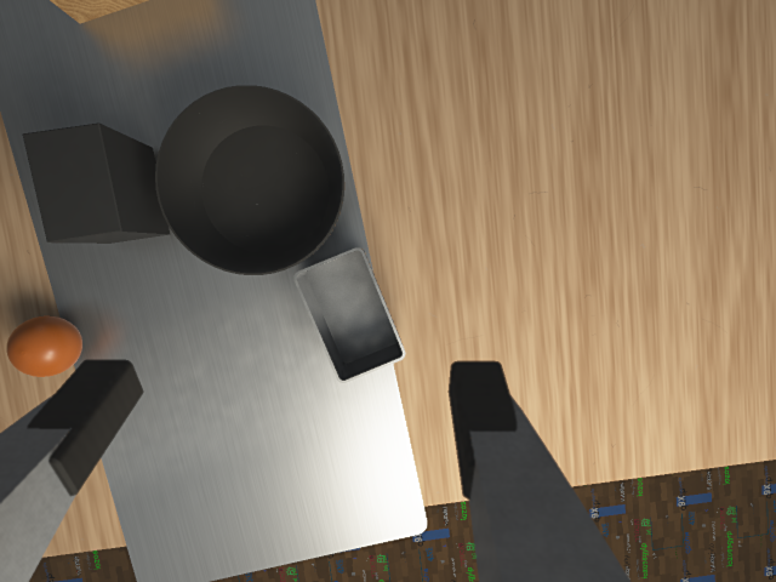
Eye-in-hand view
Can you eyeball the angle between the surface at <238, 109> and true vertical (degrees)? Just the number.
20
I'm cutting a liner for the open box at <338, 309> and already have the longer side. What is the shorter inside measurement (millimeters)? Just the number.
43
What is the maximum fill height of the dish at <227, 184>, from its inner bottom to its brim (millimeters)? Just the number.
39
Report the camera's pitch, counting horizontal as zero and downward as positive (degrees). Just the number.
84
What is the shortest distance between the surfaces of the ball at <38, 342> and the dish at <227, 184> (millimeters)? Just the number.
103
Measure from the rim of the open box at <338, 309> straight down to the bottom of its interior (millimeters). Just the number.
42
